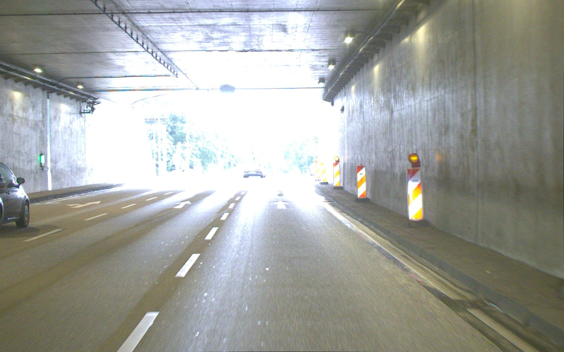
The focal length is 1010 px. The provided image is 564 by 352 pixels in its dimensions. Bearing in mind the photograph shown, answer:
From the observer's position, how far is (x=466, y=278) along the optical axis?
12.0m

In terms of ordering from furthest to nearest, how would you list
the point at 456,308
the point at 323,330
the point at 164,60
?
the point at 164,60 > the point at 456,308 > the point at 323,330

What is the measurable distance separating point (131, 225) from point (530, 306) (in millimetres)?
13702

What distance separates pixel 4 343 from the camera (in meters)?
8.17

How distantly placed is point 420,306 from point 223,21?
18.2 meters

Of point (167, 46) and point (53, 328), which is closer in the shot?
point (53, 328)

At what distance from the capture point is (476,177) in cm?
1630

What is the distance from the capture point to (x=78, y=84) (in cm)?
4781

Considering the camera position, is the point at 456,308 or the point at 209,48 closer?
the point at 456,308

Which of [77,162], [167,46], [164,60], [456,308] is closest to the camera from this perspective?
[456,308]

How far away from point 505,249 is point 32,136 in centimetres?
2756

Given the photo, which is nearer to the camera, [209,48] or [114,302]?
[114,302]

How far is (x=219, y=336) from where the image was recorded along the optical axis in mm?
8467

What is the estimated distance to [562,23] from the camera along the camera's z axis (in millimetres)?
11338

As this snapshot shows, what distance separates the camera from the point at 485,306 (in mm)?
9941

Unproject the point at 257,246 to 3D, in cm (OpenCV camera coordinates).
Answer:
(-37, 122, 1660)

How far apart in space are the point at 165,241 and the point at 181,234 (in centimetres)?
150

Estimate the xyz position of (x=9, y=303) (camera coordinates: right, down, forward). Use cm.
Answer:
(-280, 135, 1041)

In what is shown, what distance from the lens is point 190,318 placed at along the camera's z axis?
9375 millimetres

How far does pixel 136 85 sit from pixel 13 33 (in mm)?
21970

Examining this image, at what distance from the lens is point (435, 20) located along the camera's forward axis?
20.2 metres

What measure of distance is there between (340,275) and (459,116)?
6.25m

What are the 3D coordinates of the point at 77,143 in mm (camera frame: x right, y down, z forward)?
(-9454, -1346, 47084)
